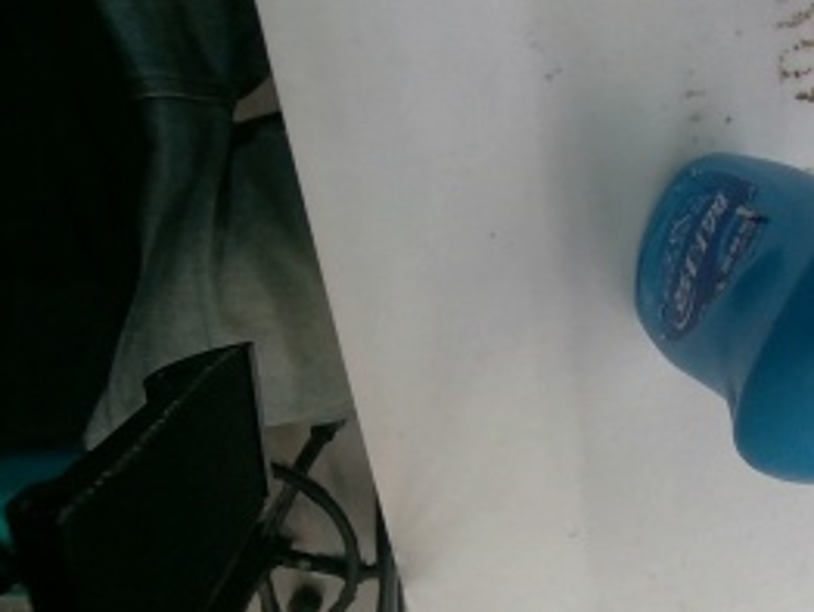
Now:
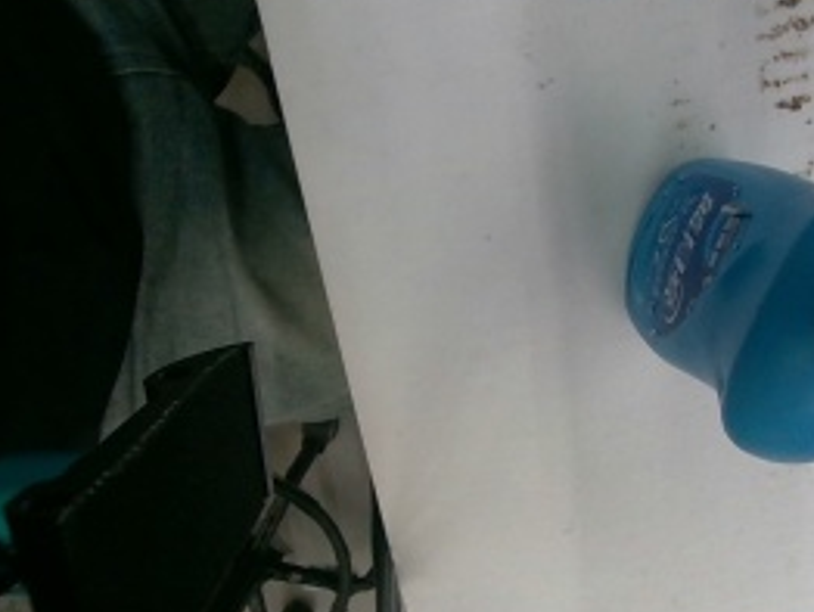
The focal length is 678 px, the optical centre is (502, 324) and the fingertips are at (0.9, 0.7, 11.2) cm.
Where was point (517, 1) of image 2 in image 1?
out of view
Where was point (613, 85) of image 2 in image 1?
[624, 75]
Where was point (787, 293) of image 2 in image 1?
[806, 308]
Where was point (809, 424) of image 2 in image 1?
out of view
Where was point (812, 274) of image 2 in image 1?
out of view
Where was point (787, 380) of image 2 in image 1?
[804, 401]
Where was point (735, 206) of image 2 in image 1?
[751, 209]
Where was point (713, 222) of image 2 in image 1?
[726, 224]
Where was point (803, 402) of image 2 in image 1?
out of view
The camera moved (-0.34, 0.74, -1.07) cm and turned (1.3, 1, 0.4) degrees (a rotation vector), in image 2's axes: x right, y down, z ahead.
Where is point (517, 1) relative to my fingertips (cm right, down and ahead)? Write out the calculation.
In image 1: out of view, so can't triangulate
Estimated depth ≈ 30.6 cm
Right of the camera = (x − centre x) × depth / focal length = (517 − 502) × 30.6 / 678 = 0.7 cm
Down from the camera = (y − centre y) × depth / focal length = (1 − 324) × 30.6 / 678 = -14.6 cm
Offset = (right, down, depth) − fingertips = (0.7, -14.6, 30.6) − (0.9, 0.7, 11.2) = (-0.2, -15.3, 19.4) cm
Between the fingers? no
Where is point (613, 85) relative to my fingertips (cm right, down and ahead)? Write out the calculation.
In image 1: (624, 75)
Lens distortion: small
Without the rotation = (624, 75) rotated by (-1.3, -1, -0.4) degrees = (609, 92)
Parallax in y = 92 − 85 = 7 px, too small to triangulate
Estimated depth ≈ 31.7 cm
Right of the camera = (x − centre x) × depth / focal length = (613 − 502) × 31.7 / 678 = 5.2 cm
Down from the camera = (y − centre y) × depth / focal length = (85 − 324) × 31.7 / 678 = -11.2 cm
Offset = (right, down, depth) − fingertips = (5.2, -11.2, 31.7) − (0.9, 0.7, 11.2) = (4.3, -11.9, 20.5) cm
Between the fingers? no
